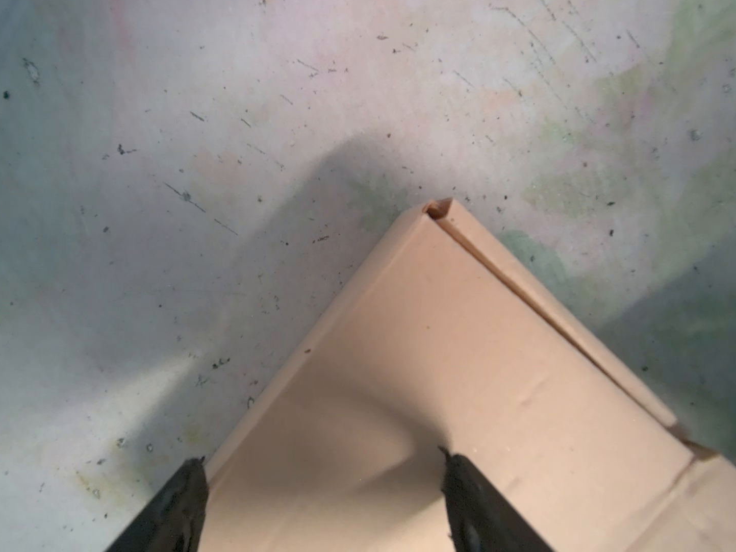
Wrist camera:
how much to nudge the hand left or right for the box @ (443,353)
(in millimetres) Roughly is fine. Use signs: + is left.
-32
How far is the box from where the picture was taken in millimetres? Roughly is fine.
94
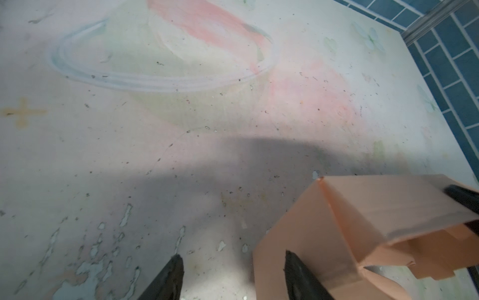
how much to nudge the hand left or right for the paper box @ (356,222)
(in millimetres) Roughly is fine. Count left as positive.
-54
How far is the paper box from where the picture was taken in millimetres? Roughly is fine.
73
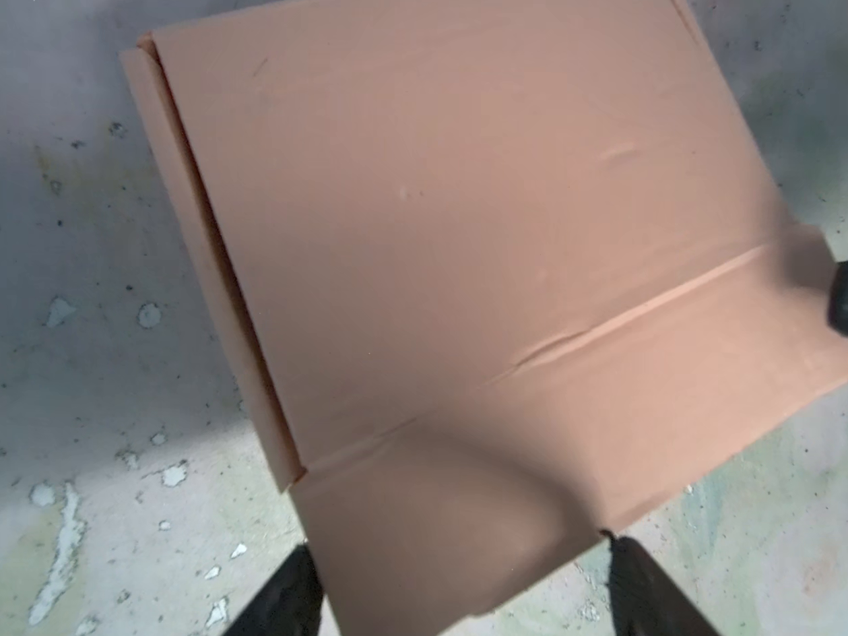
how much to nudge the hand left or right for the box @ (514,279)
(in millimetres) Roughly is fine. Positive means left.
-12
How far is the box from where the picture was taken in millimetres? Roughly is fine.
116
